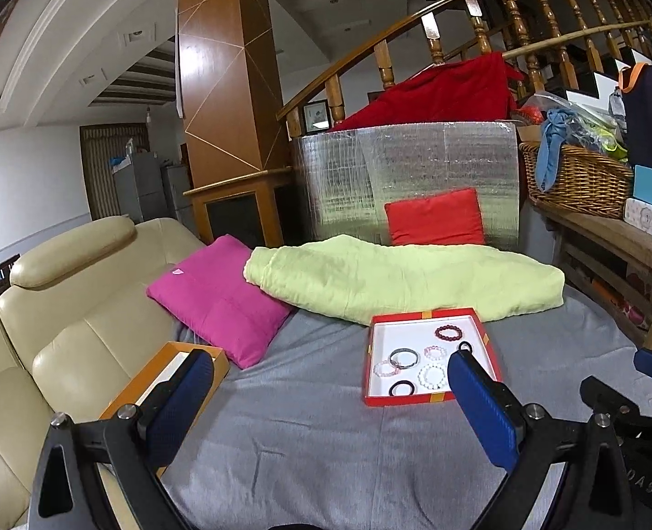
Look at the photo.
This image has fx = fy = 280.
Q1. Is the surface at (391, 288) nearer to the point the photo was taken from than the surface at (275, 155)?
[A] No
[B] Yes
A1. [B]

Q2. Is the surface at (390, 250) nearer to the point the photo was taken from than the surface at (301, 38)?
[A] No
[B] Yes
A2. [B]

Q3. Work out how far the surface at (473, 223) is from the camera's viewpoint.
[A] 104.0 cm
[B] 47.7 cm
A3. [A]

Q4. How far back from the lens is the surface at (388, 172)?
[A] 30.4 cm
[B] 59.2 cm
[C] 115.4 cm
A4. [C]

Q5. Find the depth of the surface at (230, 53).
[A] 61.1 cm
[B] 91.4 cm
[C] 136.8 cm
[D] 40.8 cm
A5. [B]

